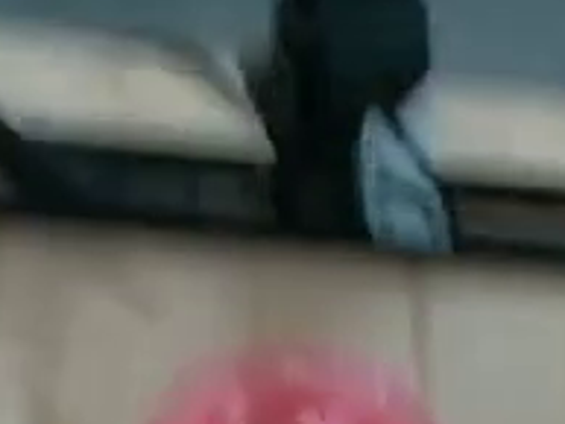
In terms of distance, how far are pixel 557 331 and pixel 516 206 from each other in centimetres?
9.5

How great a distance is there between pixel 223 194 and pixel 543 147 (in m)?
0.236

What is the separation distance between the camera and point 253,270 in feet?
1.853

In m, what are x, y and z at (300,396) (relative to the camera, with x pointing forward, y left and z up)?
(0.496, -0.011, -0.098)

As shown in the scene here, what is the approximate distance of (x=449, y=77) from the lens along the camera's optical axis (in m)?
2.294

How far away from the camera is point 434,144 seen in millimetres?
645

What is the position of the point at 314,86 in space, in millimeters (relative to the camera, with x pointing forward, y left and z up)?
(492, -19, 62)

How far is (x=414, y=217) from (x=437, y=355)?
0.300ft

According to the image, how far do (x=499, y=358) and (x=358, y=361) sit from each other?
8.2cm

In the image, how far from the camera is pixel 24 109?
0.640 m

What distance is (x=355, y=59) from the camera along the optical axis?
1.595ft

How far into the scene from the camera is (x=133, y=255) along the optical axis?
56.7 cm

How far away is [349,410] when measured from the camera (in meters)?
0.490

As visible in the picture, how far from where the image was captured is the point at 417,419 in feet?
1.602

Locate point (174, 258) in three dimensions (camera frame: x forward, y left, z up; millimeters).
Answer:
(567, 60, -29)

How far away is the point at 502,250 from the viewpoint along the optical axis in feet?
1.910
